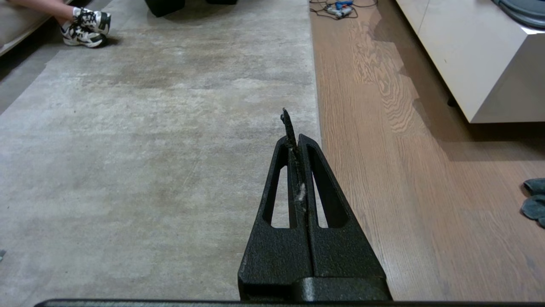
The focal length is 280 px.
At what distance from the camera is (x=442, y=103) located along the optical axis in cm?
110.1

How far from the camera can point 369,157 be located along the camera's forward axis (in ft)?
3.118

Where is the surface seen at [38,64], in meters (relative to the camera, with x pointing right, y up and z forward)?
(-1.269, 0.493, 1.486)

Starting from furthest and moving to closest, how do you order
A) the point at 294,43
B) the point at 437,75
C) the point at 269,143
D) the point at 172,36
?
the point at 172,36 → the point at 294,43 → the point at 437,75 → the point at 269,143

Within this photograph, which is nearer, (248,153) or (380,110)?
(248,153)

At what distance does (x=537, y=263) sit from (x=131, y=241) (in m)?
1.102

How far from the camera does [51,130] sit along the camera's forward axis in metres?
1.142

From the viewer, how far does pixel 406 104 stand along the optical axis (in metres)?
1.111

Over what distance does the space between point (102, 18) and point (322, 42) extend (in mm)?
1171

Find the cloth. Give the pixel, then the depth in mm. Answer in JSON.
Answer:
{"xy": [534, 203], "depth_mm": 784}

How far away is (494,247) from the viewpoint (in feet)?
2.387

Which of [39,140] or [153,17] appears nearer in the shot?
[39,140]

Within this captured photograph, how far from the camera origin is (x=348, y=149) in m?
0.982

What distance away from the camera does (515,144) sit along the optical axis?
3.106 feet

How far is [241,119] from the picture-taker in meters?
1.112

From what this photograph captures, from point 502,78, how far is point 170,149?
1.067 m

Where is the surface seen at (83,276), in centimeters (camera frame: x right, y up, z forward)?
(-52.6, -33.7, 76.2)

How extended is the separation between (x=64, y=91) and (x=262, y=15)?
115.9 cm
